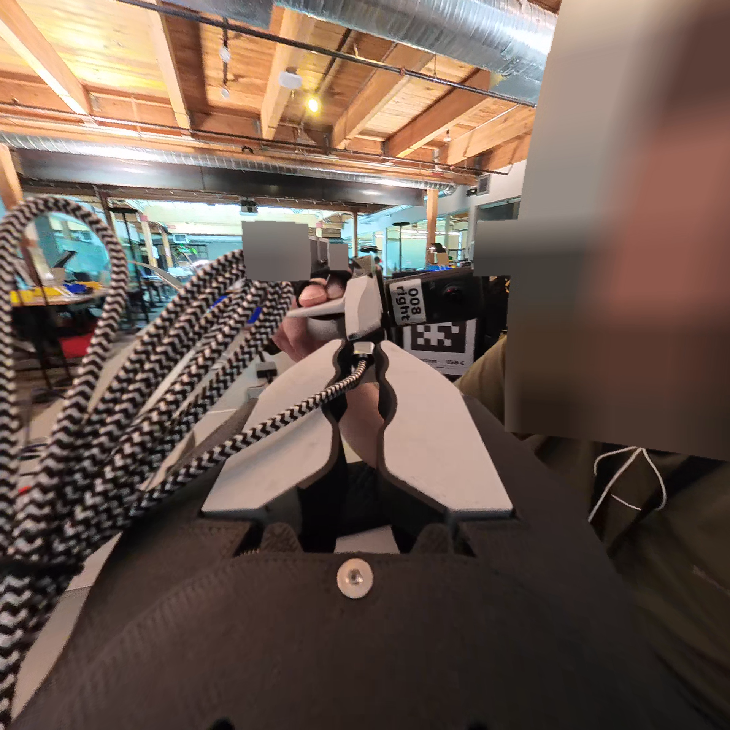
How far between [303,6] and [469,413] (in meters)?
2.903

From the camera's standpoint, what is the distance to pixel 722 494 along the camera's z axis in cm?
23.8

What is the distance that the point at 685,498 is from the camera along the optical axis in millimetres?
257

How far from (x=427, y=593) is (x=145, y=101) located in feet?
22.791

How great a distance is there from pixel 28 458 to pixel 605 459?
35.93 inches

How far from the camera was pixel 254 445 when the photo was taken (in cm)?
7.9

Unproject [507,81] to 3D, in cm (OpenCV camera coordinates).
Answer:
(130.8, -260.6, 282.0)

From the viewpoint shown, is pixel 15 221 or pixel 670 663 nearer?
pixel 15 221

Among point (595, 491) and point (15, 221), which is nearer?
point (15, 221)

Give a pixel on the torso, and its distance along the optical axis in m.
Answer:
[632,553], 0.286 m

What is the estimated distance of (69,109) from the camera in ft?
14.122

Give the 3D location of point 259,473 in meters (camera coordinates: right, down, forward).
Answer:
(-0.025, 0.025, 0.071)

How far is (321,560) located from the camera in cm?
5.2

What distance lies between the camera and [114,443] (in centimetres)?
6.1

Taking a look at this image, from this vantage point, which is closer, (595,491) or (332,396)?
(332,396)

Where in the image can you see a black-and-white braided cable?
(279,422)

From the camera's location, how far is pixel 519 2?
2204 mm

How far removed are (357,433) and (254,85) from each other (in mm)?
5710

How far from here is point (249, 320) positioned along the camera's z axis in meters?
0.081
